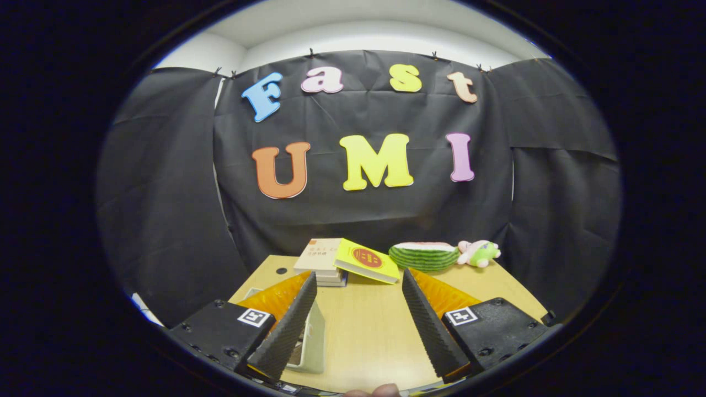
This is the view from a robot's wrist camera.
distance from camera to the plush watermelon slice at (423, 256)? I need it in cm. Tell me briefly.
Roughly 63.1 cm.

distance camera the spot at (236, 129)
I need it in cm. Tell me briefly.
The depth is 75.6 cm.

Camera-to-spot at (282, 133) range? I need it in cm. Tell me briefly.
Depth: 78.8 cm.

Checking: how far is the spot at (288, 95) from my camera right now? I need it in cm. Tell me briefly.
Depth: 72.8 cm.

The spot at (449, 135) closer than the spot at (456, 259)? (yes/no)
no

